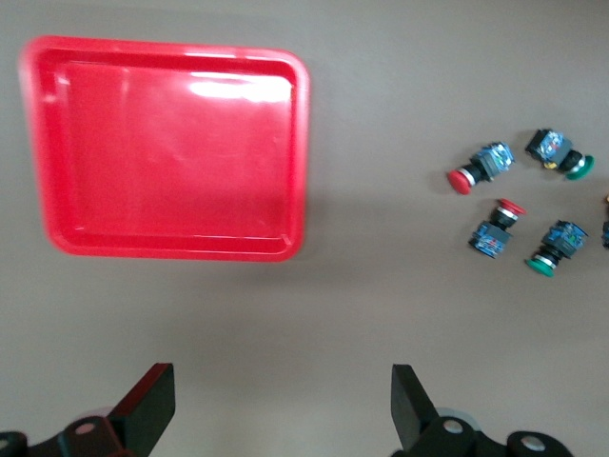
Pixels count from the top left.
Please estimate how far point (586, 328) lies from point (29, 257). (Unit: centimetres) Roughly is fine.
84
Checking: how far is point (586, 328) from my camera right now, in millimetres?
581
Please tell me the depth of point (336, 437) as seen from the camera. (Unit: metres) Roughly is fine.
0.61
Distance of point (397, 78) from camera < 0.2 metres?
No.
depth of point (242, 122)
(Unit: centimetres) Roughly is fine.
48
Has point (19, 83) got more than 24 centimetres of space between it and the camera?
Yes.
